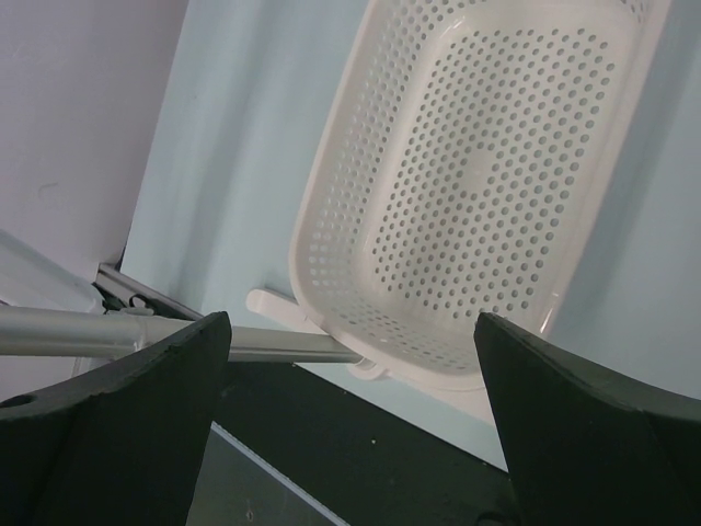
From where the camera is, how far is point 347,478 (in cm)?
44.0

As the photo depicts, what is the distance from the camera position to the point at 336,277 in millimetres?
434

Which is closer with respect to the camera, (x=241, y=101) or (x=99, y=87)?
(x=241, y=101)

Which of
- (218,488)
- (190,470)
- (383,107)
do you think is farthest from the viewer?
(218,488)

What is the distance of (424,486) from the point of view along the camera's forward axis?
0.392 metres

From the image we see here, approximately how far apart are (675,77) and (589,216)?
154 millimetres

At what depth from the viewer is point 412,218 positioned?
1.406 ft

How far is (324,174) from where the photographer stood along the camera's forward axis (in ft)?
1.330

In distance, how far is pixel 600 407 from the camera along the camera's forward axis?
0.237 ft

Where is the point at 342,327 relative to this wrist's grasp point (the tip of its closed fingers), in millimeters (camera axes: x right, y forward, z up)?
(-10, 214, -35)

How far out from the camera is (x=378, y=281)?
44.5 cm

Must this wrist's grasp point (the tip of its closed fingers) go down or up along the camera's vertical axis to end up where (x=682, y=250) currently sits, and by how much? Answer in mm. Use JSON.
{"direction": "up", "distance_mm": 28}

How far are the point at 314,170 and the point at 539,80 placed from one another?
0.701 ft

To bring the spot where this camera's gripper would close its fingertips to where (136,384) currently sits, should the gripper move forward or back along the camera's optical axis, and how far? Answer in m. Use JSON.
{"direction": "back", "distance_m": 0.064}

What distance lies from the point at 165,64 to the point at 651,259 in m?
0.874

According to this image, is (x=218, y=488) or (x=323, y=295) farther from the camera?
(x=218, y=488)

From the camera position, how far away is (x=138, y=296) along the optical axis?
2.141ft

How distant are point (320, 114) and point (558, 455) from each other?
1.646 ft

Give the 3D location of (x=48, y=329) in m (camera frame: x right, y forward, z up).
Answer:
(-0.140, 0.193, -0.029)

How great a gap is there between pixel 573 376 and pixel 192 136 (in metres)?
0.723

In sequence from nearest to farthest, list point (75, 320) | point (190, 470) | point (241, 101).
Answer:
1. point (190, 470)
2. point (75, 320)
3. point (241, 101)

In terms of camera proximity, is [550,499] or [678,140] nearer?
[550,499]

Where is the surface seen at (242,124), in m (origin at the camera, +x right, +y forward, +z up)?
(-0.164, 0.620, 0.205)

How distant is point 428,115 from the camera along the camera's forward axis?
432mm

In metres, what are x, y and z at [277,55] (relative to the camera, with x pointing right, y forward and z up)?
(-0.108, 0.591, 0.292)

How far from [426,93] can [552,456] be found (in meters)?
0.410

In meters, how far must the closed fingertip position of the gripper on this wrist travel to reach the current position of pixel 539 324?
0.174
